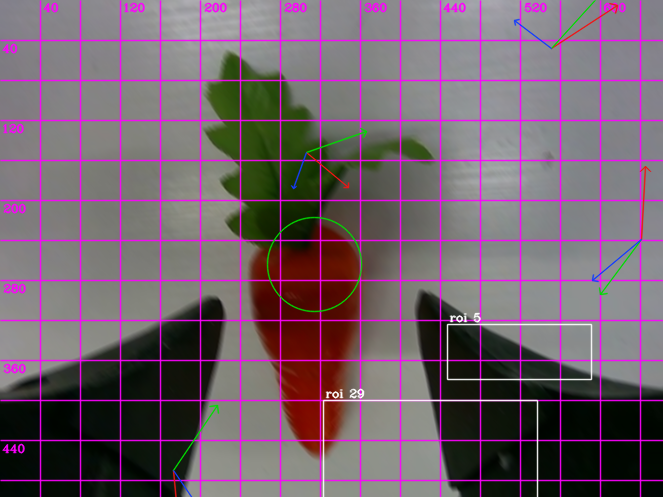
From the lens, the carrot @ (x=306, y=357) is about 16.2 cm away.
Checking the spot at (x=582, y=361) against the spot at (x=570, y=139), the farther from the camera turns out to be the spot at (x=582, y=361).
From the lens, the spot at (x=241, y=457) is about 25.2 cm away.
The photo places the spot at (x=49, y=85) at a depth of 15.0 cm.
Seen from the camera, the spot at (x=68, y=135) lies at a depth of 15.8 cm.
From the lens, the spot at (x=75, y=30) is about 14.0 cm away.
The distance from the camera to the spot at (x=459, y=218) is 16.6 cm.
